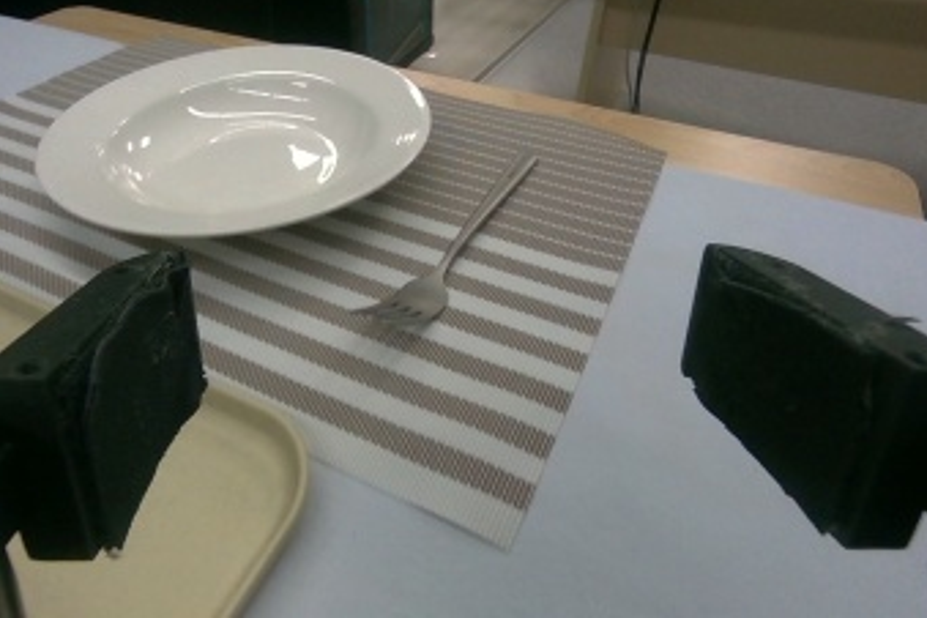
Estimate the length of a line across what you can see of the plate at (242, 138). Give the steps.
Actual span ≈ 20.8 cm
Opposite edges: (36, 169), (428, 113)
Apparent span = √((428 - 36)² + (169 - 113)²) = 396 px
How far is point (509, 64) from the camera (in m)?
2.254
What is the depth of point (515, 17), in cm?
263.9
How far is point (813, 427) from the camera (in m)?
0.075
